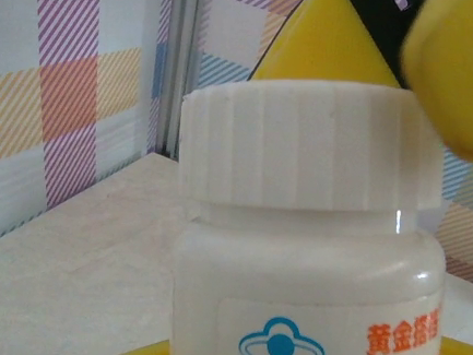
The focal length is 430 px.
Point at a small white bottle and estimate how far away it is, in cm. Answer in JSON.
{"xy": [305, 293], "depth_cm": 4.8}
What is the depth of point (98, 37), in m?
0.508
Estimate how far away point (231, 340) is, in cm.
5.0
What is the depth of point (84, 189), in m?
0.583
